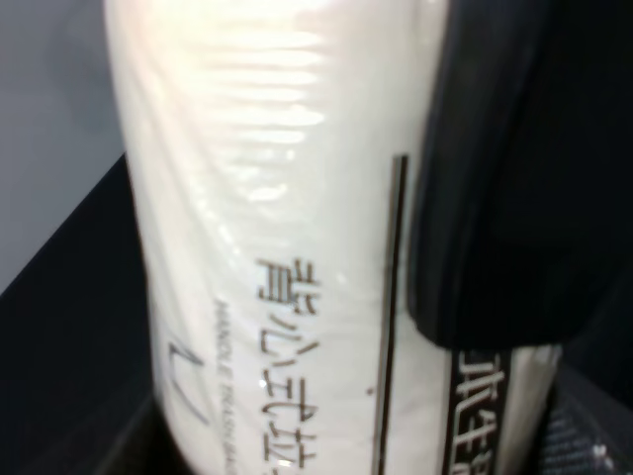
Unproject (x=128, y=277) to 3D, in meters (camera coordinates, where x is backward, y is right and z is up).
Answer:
(-0.485, -0.151, -0.035)

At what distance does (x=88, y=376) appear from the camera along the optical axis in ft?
1.45

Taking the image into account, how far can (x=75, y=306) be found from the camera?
0.48 metres

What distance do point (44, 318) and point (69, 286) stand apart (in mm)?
31

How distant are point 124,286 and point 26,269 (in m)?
0.10

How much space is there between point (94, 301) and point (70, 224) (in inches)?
3.59

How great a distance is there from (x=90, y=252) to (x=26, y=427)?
0.474 feet

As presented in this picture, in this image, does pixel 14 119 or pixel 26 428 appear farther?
pixel 14 119

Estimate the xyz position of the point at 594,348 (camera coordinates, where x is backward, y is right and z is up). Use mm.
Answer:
(-376, 173, -71)

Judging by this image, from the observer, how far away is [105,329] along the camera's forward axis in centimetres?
46.3

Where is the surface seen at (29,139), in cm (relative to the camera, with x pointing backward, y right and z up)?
(-53.2, -25.1, 8.3)

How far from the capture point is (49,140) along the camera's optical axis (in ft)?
1.79

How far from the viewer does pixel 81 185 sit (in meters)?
0.57

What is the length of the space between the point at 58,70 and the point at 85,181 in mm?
101

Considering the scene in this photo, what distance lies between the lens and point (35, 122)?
533 mm

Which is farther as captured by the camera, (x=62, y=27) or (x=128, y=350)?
(x=62, y=27)

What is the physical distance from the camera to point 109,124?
0.58 metres

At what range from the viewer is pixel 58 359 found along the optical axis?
1.498 ft

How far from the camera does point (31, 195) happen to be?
0.54 meters

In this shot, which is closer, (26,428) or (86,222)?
(26,428)

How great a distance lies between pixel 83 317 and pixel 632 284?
39.6 centimetres
